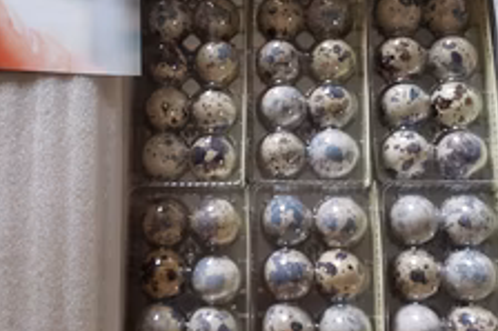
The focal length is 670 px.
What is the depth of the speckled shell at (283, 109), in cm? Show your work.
Endpoints: (259, 107), (307, 107)
Actual span ~ 2.7 cm
Span in pixels = 307 - 259 = 48 px
Depth = focal length * actual span / span in pixels = 670 * 2.7 / 48 = 37.7 cm
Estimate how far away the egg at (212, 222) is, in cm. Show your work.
Endpoints: (189, 222), (241, 222)
Actual span ~ 2.9 cm
Span in pixels = 241 - 189 = 52 px
Depth = focal length * actual span / span in pixels = 670 * 2.9 / 52 = 37.4 cm
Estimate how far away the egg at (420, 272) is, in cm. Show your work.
Endpoints: (417, 248), (417, 302)
Actual span ~ 2.8 cm
Span in pixels = 302 - 248 = 54 px
Depth = focal length * actual span / span in pixels = 670 * 2.8 / 54 = 34.7 cm
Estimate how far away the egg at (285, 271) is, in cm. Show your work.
Endpoints: (288, 249), (288, 301)
Actual span ~ 2.8 cm
Span in pixels = 301 - 249 = 52 px
Depth = focal length * actual span / span in pixels = 670 * 2.8 / 52 = 36.1 cm
